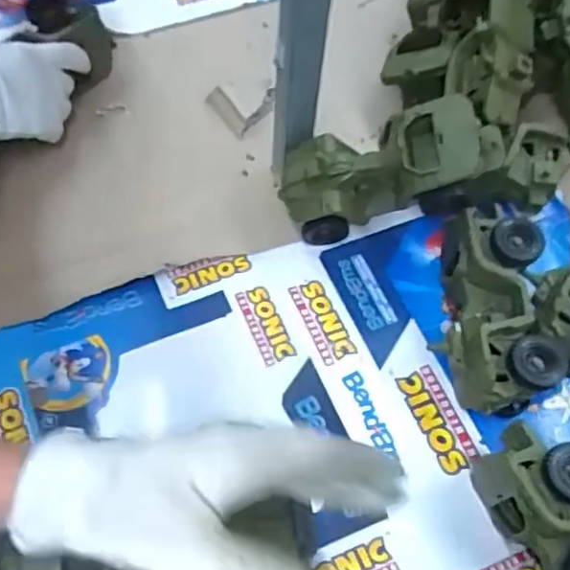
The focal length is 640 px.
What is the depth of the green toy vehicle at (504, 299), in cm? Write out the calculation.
Edges: (471, 209), (515, 415)
Real size ~ 18.4 cm
Apparent size = sqrt((515 - 471)**2 + (415 - 209)**2) = 211 px
Depth = focal length * real size / apparent size = 640 * 18.4 / 211 = 55.8 cm
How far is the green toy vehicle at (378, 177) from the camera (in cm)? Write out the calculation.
Edges: (280, 198), (499, 129)
Real size ~ 20.5 cm
Apparent size = sqrt((499 - 280)**2 + (198 - 129)**2) = 230 px
Depth = focal length * real size / apparent size = 640 * 20.5 / 230 = 57.0 cm
